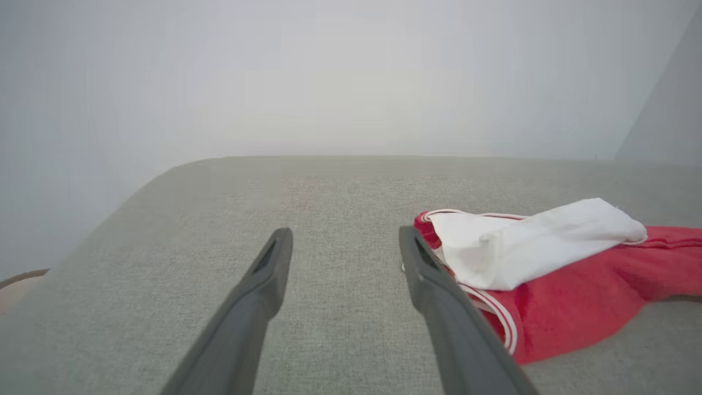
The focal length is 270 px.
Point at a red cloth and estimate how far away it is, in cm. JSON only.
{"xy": [566, 309], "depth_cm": 18.0}
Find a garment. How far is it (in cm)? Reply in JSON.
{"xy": [503, 248], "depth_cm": 18.8}
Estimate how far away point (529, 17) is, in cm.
49.8
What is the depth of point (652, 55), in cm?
53.5
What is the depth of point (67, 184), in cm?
66.7
